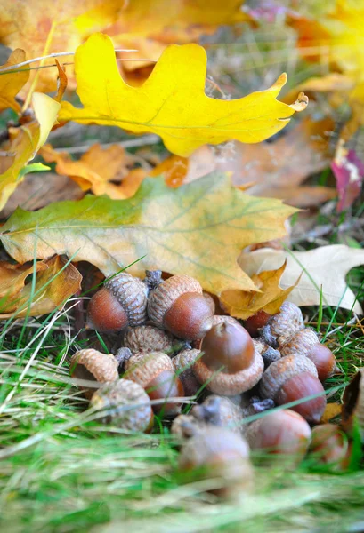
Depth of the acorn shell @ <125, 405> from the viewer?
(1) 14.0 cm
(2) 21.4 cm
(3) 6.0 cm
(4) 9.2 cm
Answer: 2
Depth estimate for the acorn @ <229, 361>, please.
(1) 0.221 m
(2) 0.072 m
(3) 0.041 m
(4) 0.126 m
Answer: 1
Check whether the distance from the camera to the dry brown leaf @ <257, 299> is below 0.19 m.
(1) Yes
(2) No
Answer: 2
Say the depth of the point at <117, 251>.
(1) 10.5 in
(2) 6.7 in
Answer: 1
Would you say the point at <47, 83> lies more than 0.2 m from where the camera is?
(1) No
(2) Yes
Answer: 2
